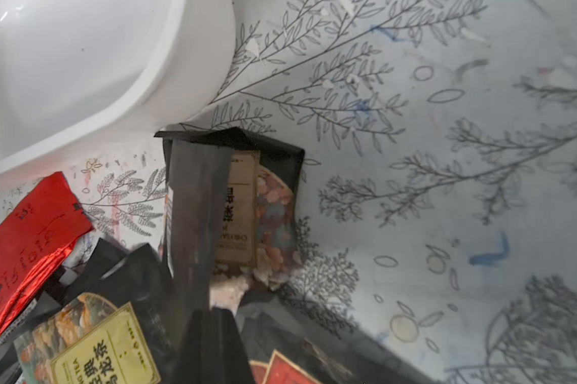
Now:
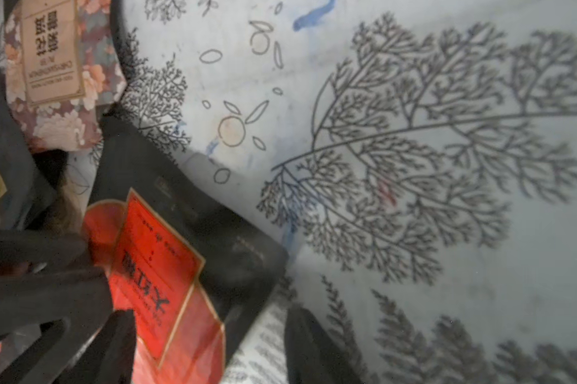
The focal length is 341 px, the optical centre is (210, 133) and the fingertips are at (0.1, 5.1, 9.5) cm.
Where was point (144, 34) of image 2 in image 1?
[316, 224]
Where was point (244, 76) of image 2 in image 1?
[419, 286]
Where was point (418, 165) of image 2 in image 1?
out of view
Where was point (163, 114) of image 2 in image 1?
[331, 295]
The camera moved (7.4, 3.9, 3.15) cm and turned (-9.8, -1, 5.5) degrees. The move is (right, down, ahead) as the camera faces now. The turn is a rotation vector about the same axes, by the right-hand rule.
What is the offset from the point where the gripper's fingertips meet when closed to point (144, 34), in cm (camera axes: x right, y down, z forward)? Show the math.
In image 1: (316, 224)
Lens distortion: small
Corrected for the turn = (316, 224) rotated by (9.8, 1, -5.5) degrees = (325, 154)
Parallax in x = 325 - 144 = 181 px
Pixels from centre = 325 - 210 = 115 px
Depth = (focal length · move right - pixels from centre · move ahead) / parallax = (341 · 7.4 - 115 · 3.15) / 181 = (2523.4 - 362.25) / 181 = 2161.15 / 181 = 11.9 cm
Right of the camera ≈ -2.3 cm
Down from the camera ≈ -3.2 cm
Offset = (right, down, depth) - fingertips = (-2.3, -3.2, 11.9) - (0.1, 5.1, 9.5) = (-2.4, -8.3, 2.4) cm
Would closing now pinch that exact spot? no
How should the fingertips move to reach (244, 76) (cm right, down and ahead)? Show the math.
In image 1: (419, 286)
Lens distortion: small
Corrected for the turn = (419, 286) rotated by (9.8, 1, -5.5) degrees = (426, 202)
Parallax in x = 426 - 244 = 182 px
Pixels from centre = 426 - 210 = 216 px
Depth = (focal length · move right - pixels from centre · move ahead) / parallax = (341 · 7.4 - 216 · 3.15) / 182 = (2523.4 - 680.4) / 182 = 1843 / 182 = 10.1 cm
Right of the camera = (x - centre x) · depth / focal length = (244 - 210) · 10.1 / 341 = 1.0 cm
Down from the camera = (y - centre y) · depth / focal length = (76 - 133) · 10.1 / 341 = -1.7 cm
Offset = (right, down, depth) - fingertips = (1.0, -1.7, 10.1) - (0.1, 5.1, 9.5) = (0.9, -6.8, 0.6) cm
Would closing now pinch that exact spot? no
